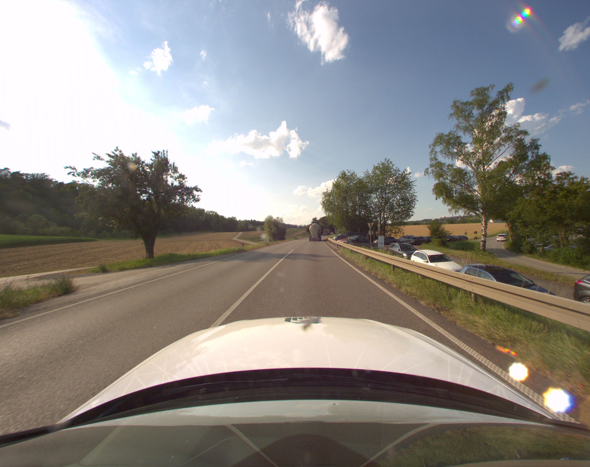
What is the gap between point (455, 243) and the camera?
3801 cm

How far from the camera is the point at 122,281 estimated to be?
345 inches

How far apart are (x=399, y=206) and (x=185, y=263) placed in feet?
117

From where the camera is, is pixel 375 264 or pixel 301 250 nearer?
pixel 375 264

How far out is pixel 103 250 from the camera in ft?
211

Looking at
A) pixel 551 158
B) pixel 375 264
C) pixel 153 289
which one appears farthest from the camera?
pixel 551 158

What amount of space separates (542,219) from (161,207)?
138ft

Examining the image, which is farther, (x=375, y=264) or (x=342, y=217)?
(x=342, y=217)

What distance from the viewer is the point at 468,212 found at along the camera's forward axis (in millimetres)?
20801

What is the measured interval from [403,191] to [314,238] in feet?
63.0

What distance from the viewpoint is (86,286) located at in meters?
8.17

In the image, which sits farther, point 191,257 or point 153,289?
point 191,257

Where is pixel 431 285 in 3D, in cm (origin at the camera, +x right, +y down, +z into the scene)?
(317, 119, 509)

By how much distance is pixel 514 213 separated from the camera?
29.6 meters

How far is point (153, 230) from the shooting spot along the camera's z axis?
23.6 metres

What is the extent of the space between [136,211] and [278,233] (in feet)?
167

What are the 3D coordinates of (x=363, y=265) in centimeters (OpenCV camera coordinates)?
(330, 149, 1055)

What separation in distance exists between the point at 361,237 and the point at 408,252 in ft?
29.2

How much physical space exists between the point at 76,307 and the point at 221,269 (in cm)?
530

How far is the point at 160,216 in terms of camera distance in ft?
79.3

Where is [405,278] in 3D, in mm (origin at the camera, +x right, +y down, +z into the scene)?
(3260, 1297, 6456)

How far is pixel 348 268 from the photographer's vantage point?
9.71 m

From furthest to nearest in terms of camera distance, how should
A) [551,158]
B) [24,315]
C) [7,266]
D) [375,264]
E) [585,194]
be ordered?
1. [7,266]
2. [585,194]
3. [551,158]
4. [375,264]
5. [24,315]
